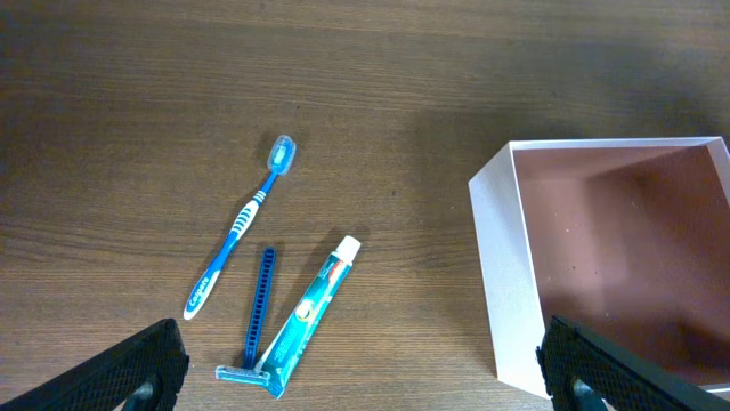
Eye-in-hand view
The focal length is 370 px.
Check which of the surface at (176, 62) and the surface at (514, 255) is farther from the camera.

the surface at (176, 62)

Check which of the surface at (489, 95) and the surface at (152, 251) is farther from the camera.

the surface at (489, 95)

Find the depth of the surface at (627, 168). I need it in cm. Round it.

37cm

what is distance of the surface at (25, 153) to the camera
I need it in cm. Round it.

36cm

